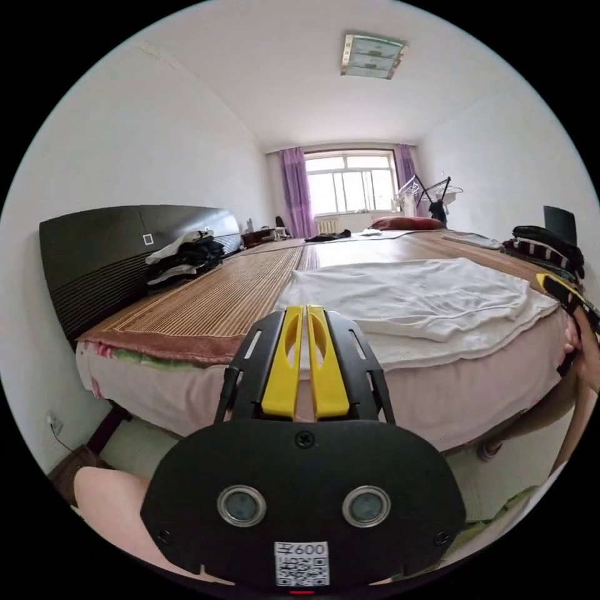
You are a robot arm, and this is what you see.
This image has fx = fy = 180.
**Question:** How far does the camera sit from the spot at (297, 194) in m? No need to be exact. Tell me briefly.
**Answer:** 4.2 meters, roughly.

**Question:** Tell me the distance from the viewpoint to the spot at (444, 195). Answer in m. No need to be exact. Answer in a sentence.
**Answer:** It's about 2.3 meters away.

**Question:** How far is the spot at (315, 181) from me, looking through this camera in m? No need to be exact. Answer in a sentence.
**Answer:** That's 4.2 meters.

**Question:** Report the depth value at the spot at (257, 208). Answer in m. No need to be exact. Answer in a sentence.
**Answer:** I'd say 3.6 meters.

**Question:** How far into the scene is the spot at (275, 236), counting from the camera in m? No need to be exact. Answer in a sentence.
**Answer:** The camera is 2.9 meters from the spot at (275, 236).

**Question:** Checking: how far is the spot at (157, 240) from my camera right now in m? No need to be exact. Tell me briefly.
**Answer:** About 1.2 meters.

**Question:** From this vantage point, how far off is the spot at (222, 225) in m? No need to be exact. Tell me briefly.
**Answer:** About 2.3 meters from the camera.

